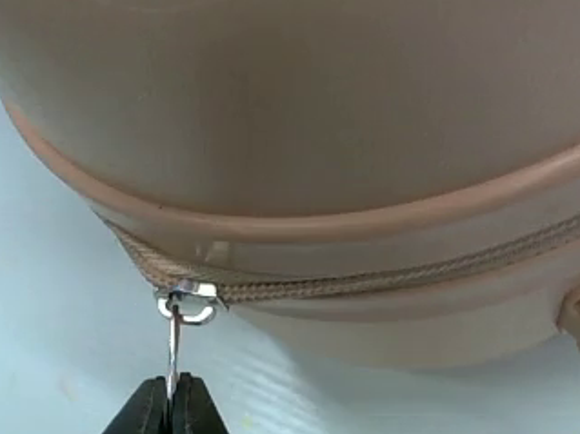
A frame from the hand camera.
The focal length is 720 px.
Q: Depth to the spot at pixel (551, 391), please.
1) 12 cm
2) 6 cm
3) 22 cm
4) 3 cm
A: 3
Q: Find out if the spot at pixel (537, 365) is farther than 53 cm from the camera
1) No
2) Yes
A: 1
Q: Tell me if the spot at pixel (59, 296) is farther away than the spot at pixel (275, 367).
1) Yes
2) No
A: 1
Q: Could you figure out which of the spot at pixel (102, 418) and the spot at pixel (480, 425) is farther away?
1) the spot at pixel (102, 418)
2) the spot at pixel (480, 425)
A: 1
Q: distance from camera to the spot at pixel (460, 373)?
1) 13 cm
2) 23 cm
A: 2
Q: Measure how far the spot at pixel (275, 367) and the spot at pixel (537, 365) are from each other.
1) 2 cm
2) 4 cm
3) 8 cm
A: 3
